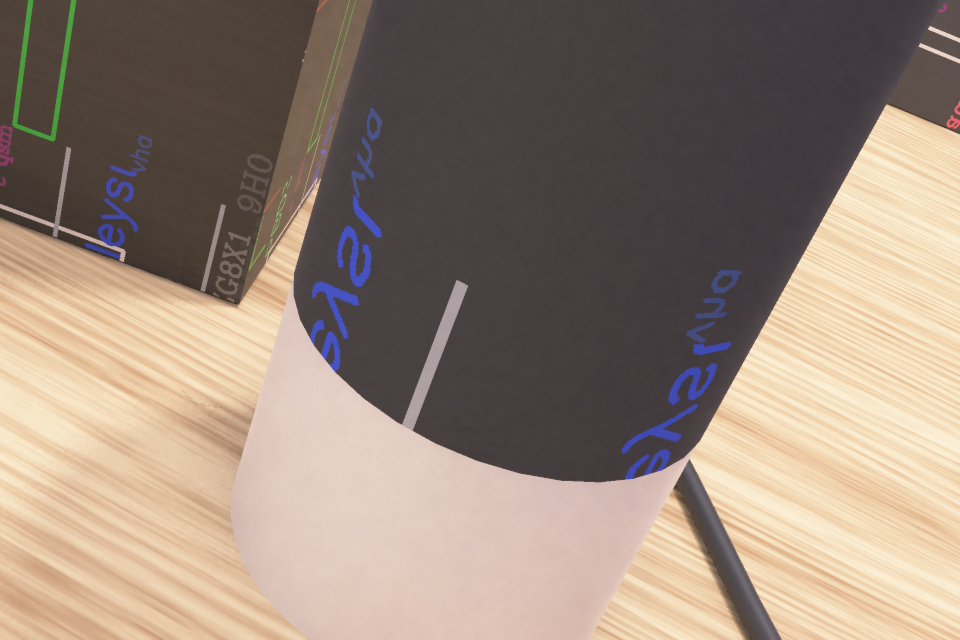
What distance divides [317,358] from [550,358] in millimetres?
32

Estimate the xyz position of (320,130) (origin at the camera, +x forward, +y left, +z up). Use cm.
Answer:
(24.2, 3.2, 3.8)

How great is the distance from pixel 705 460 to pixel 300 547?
9.5cm

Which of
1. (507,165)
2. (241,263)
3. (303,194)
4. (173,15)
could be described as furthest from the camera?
(303,194)

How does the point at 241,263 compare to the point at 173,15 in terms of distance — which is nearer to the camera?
the point at 173,15

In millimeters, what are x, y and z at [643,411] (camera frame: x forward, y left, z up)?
(142, -19, -11)

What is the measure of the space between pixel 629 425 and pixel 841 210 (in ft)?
0.767

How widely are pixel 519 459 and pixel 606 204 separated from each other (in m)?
0.034

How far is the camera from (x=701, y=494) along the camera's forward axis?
0.213 metres

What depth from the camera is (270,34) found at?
0.193 metres

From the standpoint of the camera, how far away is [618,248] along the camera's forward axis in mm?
126

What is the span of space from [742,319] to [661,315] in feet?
0.042

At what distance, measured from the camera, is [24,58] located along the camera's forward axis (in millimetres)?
202

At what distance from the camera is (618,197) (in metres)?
0.123

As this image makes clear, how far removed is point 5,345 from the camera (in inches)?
7.59

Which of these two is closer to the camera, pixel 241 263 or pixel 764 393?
pixel 241 263

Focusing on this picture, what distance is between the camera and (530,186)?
0.124 meters

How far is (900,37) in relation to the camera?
0.123 meters

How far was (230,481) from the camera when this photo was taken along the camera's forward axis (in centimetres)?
18.5

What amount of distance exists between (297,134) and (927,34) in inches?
11.97

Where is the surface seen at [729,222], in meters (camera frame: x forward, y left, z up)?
(0.127, -0.026, 0.010)

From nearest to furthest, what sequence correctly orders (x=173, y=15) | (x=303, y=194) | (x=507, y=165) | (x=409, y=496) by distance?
(x=507, y=165) < (x=409, y=496) < (x=173, y=15) < (x=303, y=194)
